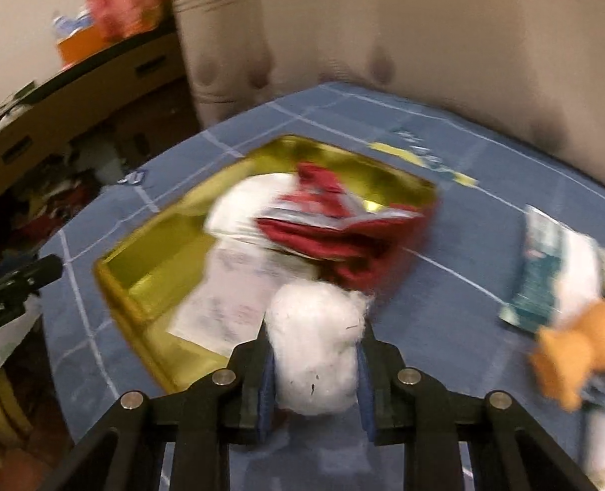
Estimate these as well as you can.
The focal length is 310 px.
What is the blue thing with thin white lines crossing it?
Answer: A covering on the table
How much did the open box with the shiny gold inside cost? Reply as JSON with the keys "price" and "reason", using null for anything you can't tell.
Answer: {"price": null, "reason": "The photo doesn't show what the box cost."}
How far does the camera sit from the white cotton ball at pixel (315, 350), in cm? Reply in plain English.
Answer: It's roughly 9.0 cm from the lens.
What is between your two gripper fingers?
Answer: It is a soft, fluffy white lump.
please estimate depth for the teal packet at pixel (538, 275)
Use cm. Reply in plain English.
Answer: It's roughly 18.1 cm from the lens.
